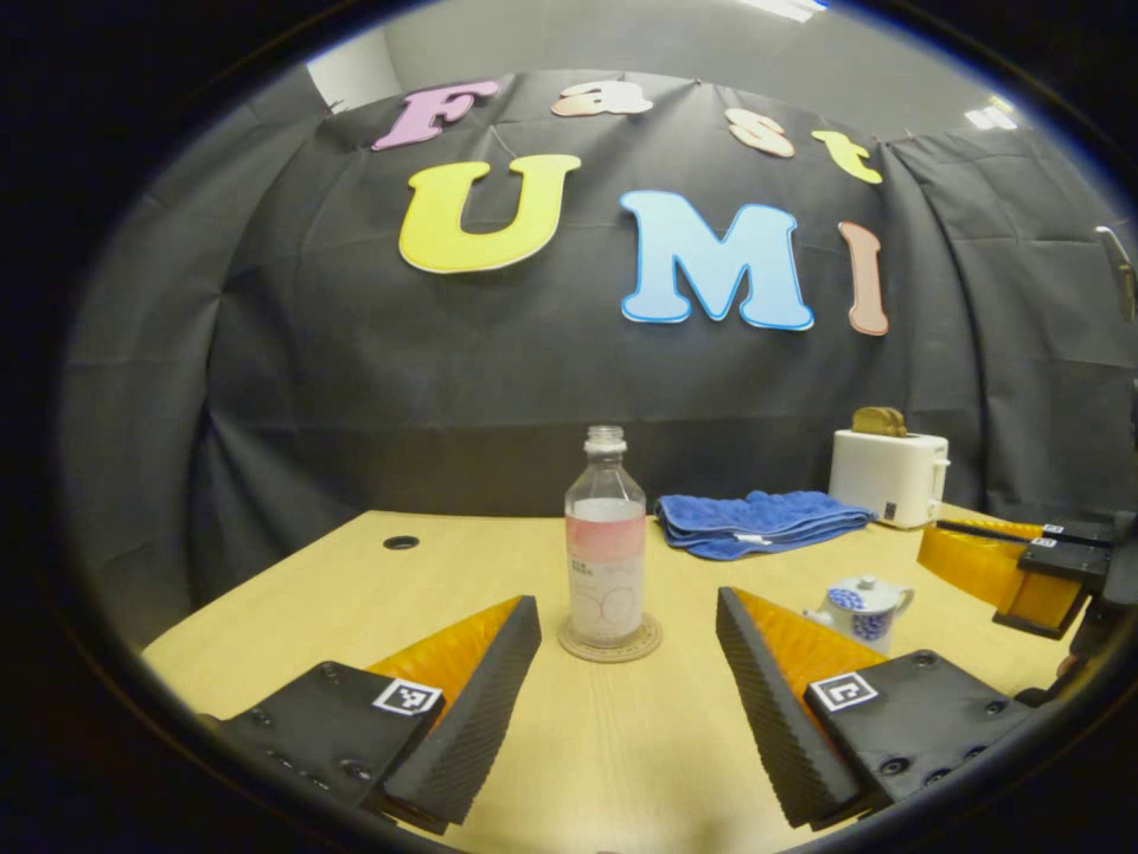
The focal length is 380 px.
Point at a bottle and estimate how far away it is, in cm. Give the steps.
Pixel: (602, 499)
Opposite edges: (566, 536), (644, 536)
Span in the image = 644 - 566 = 78 px
True span ≈ 5.8 cm
Distance = focal length × true span / span in the image = 380 × 5.8 / 78 = 28.3 cm
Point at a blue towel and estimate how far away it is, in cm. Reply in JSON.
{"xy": [724, 529], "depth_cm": 50.8}
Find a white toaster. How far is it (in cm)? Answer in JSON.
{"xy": [887, 466], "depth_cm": 53.1}
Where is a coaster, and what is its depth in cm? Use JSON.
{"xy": [598, 654], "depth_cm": 27.1}
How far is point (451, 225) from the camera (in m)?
0.553
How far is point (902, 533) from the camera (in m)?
0.475
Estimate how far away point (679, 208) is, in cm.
59.2
